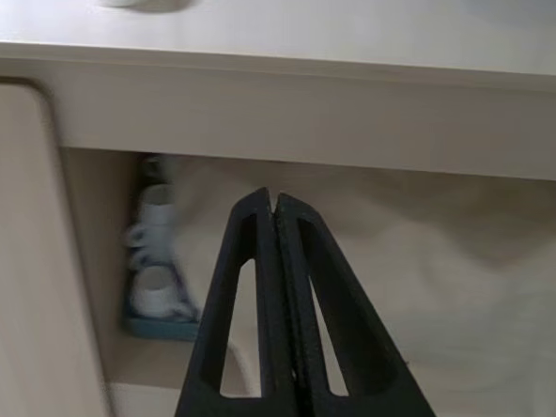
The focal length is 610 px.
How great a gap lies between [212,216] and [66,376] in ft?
0.947

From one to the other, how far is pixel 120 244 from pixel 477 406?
0.523m

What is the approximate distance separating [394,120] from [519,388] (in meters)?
0.464

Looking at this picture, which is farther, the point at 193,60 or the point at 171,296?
the point at 171,296

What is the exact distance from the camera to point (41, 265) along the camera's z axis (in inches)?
25.84

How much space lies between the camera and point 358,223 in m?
0.809

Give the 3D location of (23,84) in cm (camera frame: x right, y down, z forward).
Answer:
(-22.2, -10.8, 52.1)

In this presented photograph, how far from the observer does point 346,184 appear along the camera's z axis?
0.839m

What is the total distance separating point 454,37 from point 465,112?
7.1cm

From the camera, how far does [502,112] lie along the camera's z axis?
53.4 cm

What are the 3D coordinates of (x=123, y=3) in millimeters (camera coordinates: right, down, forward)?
(-145, -191, 569)

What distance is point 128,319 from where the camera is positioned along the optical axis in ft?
2.827

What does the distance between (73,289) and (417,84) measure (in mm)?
427

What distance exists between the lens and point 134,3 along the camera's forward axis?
576 mm

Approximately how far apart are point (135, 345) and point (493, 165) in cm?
54.2

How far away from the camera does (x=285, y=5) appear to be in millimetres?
590

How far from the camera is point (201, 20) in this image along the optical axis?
21.91 inches

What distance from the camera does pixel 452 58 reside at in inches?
20.51

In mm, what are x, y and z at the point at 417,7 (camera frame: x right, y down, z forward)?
(129, -188, 603)

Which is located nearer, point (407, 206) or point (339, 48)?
point (339, 48)

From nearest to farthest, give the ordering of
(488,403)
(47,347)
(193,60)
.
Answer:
(193,60) < (47,347) < (488,403)

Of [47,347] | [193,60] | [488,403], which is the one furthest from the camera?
[488,403]

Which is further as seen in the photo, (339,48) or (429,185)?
(429,185)
